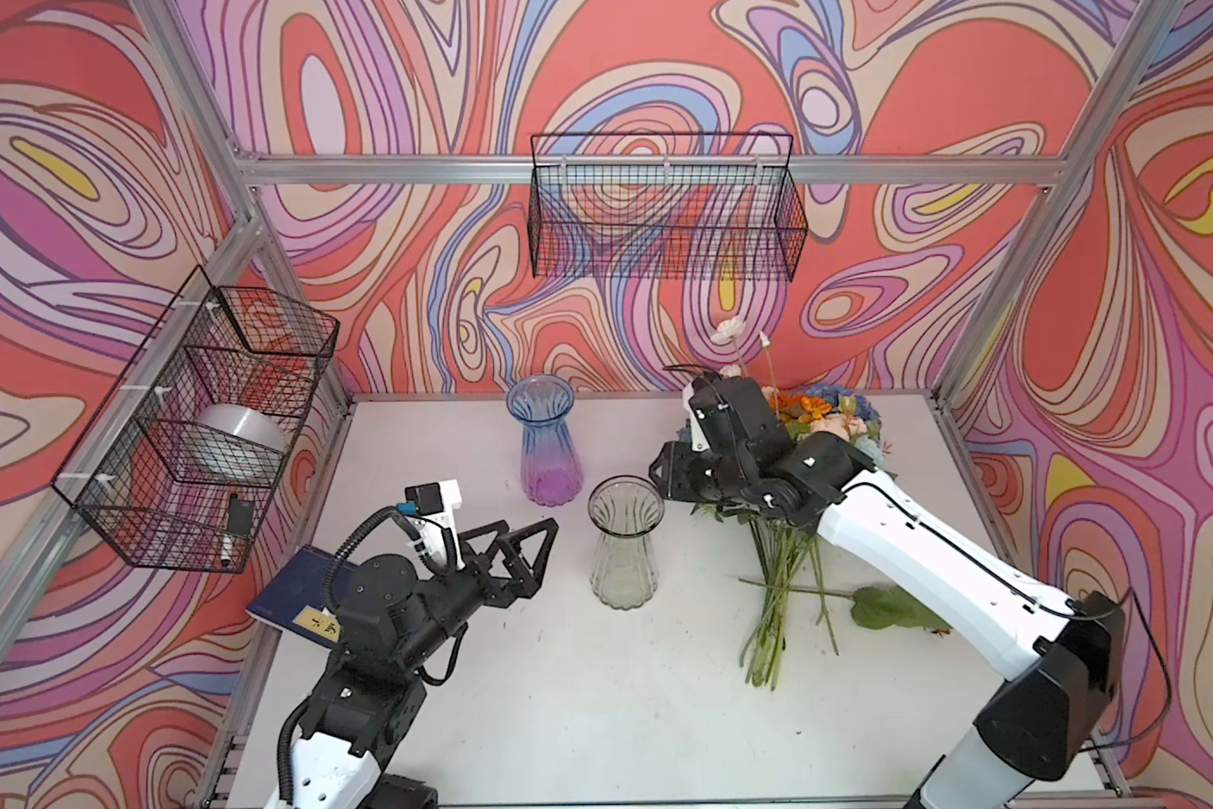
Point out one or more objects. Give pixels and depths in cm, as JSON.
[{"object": "white tape roll", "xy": [240, 443], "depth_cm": 71.3}]
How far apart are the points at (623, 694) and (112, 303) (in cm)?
77.9
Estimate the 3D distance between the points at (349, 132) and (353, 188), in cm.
8.1
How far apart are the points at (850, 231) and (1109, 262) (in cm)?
35.4
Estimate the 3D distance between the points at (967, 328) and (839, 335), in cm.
23.9
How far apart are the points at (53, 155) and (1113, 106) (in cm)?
126.7
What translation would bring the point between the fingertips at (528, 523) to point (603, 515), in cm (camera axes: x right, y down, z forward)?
8.3, 0.2, 12.3
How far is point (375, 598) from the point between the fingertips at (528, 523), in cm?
21.8
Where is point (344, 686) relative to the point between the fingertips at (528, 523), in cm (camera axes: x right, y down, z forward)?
-13.7, 12.3, -17.1
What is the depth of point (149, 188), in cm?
76.7
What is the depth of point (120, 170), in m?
0.723
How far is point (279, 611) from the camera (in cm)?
92.2
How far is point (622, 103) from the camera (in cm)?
88.3
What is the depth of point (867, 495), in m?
0.521
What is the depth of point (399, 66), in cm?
84.6
